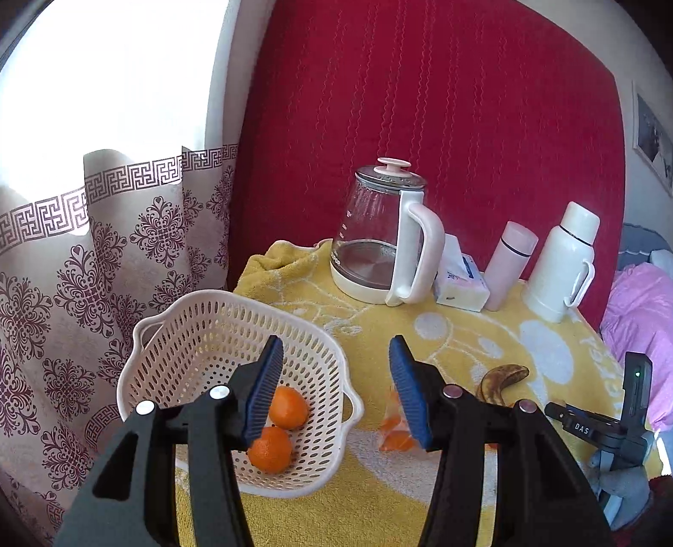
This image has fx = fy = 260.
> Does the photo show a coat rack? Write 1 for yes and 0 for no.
0
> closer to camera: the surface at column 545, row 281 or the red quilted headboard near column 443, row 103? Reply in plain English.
Of the surface at column 545, row 281 and the red quilted headboard near column 443, row 103, the lower depth value goes to the surface at column 545, row 281.
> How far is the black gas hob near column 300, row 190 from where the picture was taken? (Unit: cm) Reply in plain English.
There isn't a black gas hob in this view.
